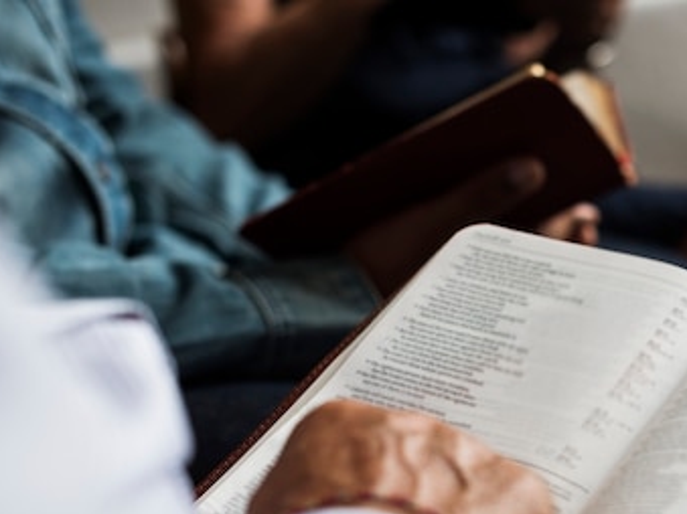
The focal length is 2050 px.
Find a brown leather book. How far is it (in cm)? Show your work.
Pixel: (465, 150)
Edge pixels: (242, 231), (619, 114)
Size in the image = √((619 - 242)² + (231 - 114)²) = 395 px
Physical size ≈ 20.1 cm
Depth = focal length · physical size / size in the image = 2050 · 20.1 / 395 = 104.3 cm
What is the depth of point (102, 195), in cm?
109.1
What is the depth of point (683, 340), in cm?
81.7
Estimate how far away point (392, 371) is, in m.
0.82
